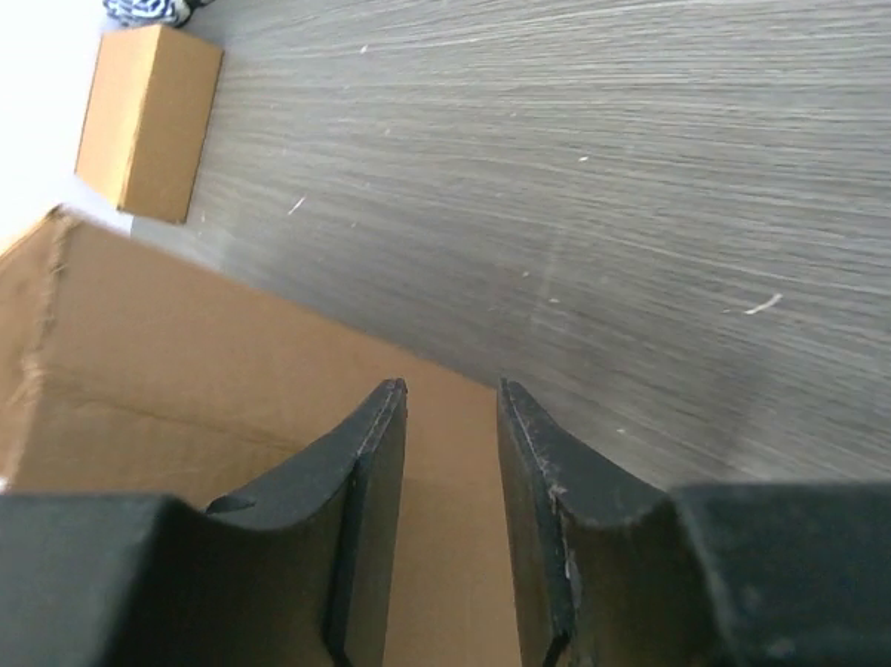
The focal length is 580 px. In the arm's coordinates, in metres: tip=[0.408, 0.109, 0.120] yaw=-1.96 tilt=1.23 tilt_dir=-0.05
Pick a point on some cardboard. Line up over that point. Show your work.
Cardboard: at (144, 374)
Going straight down, the gripper lands at: (639, 409)
Error right in the image ≈ -0.047 m
Error up in the image ≈ 0.002 m
Image right, in the arm's axes = (cos(yaw), sin(yaw)) = (cos(-1.96), sin(-1.96)) = (-0.379, -0.925)
Image up, in the arm's axes = (-sin(yaw), cos(yaw)) = (0.925, -0.379)
Move = error right × image right + error up × image up = -0.047 × (-0.379, -0.925) + 0.002 × (0.925, -0.379) = (0.020, 0.043) m
Target = tip + move = (0.408, 0.109) + (0.020, 0.043) = (0.428, 0.152) m
Length of the move = √(0.020² + 0.043²) = 0.047 m
Already lined up (within 0.02 m)? 0.047 ≥ 0.02, so no
